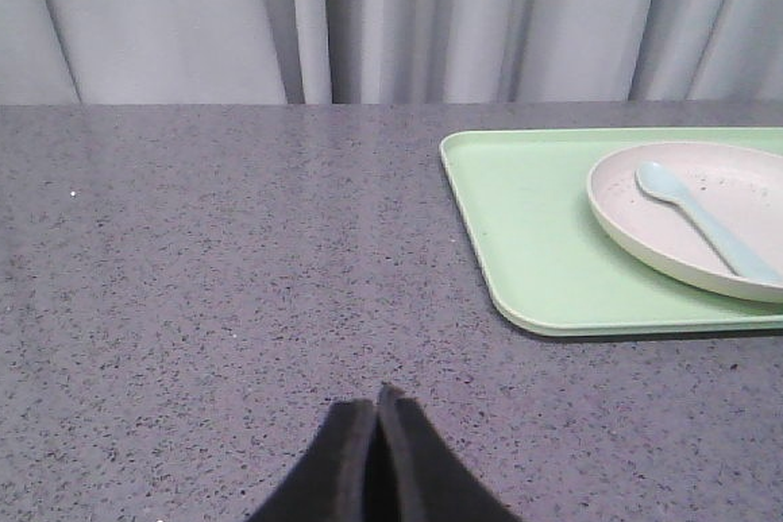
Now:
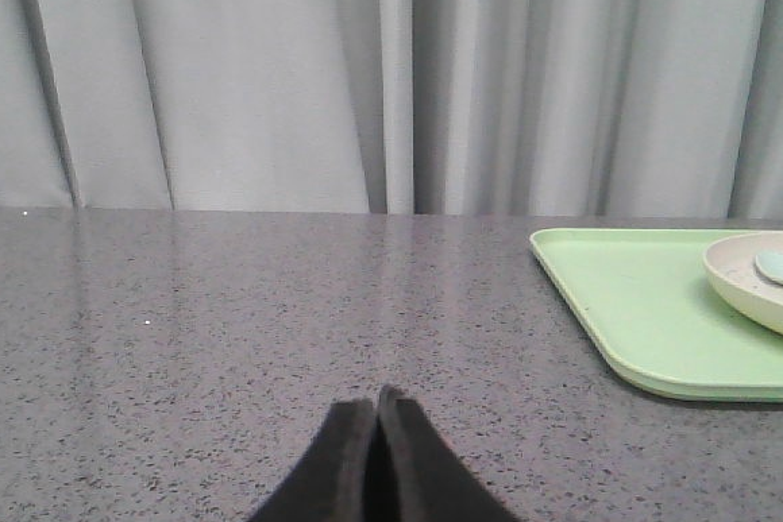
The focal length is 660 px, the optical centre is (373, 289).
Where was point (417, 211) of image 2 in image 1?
[335, 98]
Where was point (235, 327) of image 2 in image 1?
[164, 270]
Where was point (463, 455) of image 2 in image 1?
hidden
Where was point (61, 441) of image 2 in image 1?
[24, 416]
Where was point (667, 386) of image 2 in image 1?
[538, 328]
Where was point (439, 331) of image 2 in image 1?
[353, 266]
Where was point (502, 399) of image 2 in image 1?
[404, 344]
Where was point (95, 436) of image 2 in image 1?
[53, 408]
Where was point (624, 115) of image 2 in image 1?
out of view
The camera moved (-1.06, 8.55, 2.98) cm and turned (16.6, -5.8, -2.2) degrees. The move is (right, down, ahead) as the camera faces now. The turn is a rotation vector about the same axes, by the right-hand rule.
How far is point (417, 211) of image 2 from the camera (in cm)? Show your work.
In image 1: (335, 98)
Lens distortion: small
With the camera's turn undone = (335, 98) rotated by (-16.6, 5.8, 2.2) degrees = (406, 294)
Disparity in y = 294 - 211 = 83 px
Pixels from centre = 294 - 289 = 5 px
Depth = (focal length * move down - pixels from centre * move ahead) / disparity = (660 * 8.55 - 5 * 2.98) / 83 = (5643 - 14.9) / 83 = 5628.1 / 83 = 67.8 cm
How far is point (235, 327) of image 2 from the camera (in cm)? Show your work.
In image 1: (164, 270)
Lens distortion: small
With the camera's turn undone = (164, 270) rotated by (-16.6, 5.8, 2.2) degrees = (228, 456)
Disparity in y = 456 - 327 = 129 px
Pixels from centre = 456 - 289 = 167 px
Depth = (focal length * move down - pixels from centre * move ahead) / disparity = (660 * 8.55 - 167 * 2.98) / 129 = (5643 - 497.66) / 129 = 5145.34 / 129 = 39.9 cm
